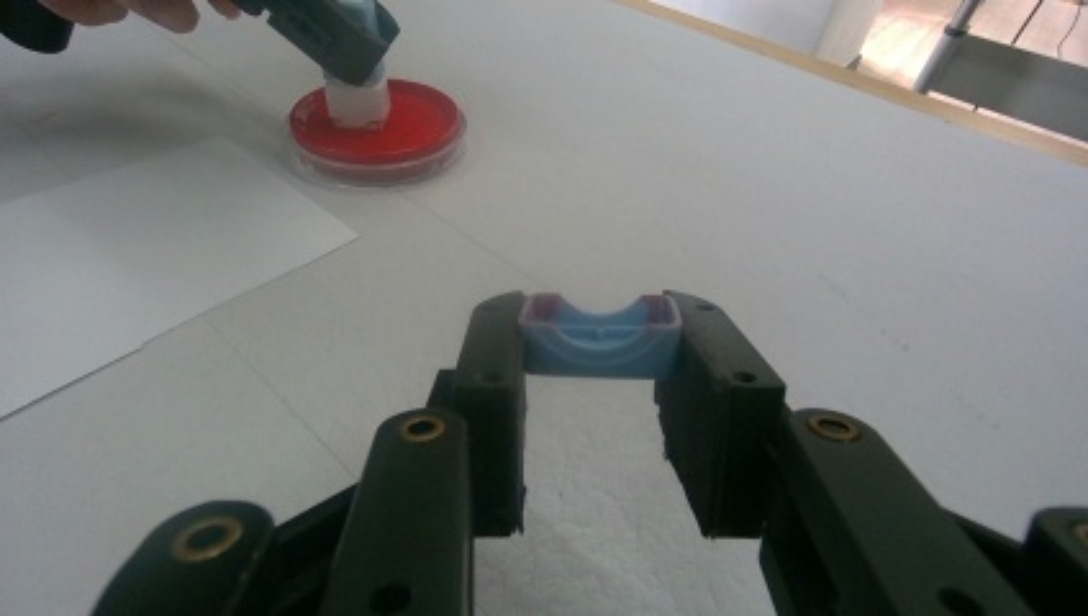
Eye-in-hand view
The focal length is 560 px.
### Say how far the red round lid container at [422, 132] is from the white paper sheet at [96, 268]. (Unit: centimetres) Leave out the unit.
13.3

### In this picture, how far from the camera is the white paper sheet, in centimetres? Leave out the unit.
19.0

